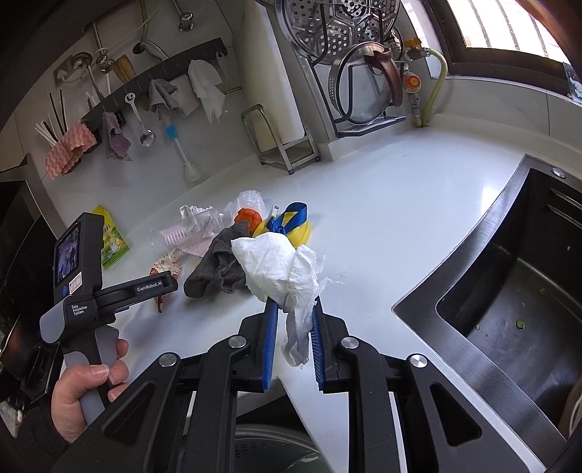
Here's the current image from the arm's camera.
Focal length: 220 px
Question: What is the distance between the camera and the crumpled white tissue @ [280, 269]? Tell me briefly.
Answer: 11.1cm from the camera.

Question: In this picture, how far from the camera is the spot at pixel [372, 139]? Tell me briefly.
Answer: Roughly 45.0cm from the viewpoint.

Question: Distance of the spot at pixel [275, 301] from the lens? Tell me briefly.
Answer: Maybe 10.8cm.

Question: Please determine whether the spot at pixel [479, 245] is closer to the camera than the spot at pixel [136, 385].
Answer: No.

Question: Not the pixel distance, the real one: how far is the spot at pixel [404, 135] from the crumpled white tissue @ [280, 269]? Tell me briefly.
Answer: My estimate is 51.3cm.

Question: Depth to the spot at pixel [145, 290], please. Tell me briefly.
Answer: Looks like 17.6cm.

